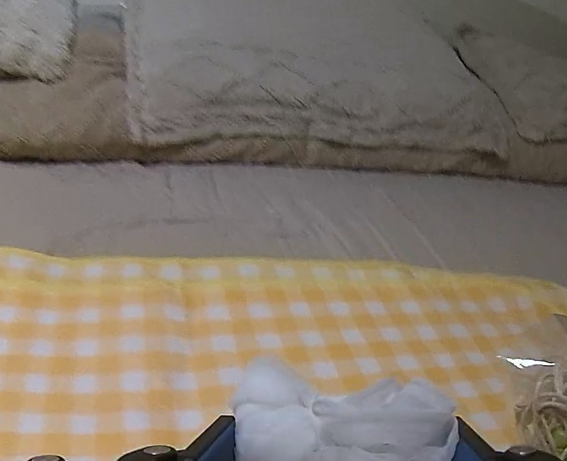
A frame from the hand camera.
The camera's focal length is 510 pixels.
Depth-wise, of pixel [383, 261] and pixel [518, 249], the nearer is pixel [383, 261].
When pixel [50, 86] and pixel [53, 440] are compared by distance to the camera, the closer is pixel [53, 440].
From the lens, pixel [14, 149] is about twenty-six inches away.
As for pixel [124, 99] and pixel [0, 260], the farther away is pixel [124, 99].
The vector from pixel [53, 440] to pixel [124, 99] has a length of twenty-two inches.
